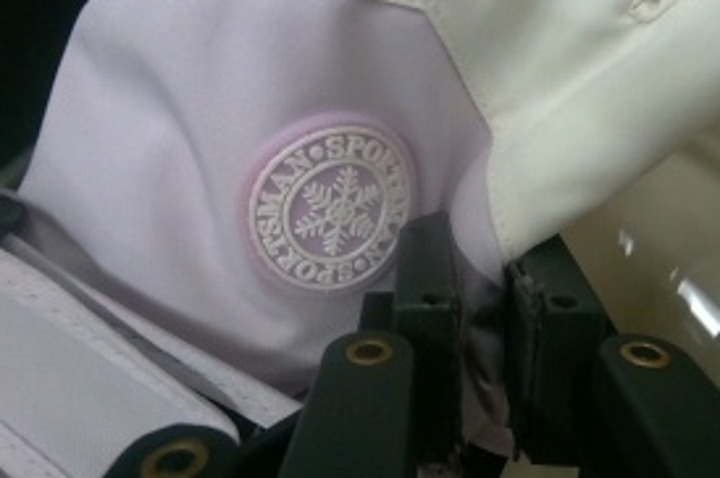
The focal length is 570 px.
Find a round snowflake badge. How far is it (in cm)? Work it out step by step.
Position in the image: (332, 206)
Edges: (290, 282), (367, 129)
Size in pixels = sqrt((367 - 290)^2 + (282 - 129)^2) = 171 px
True size ≈ 2.7 cm
Depth = focal length * true size / size in pixels = 570 * 2.7 / 171 = 9.0 cm
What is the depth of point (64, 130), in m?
0.088
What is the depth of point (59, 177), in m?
0.089
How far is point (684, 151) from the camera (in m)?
0.207
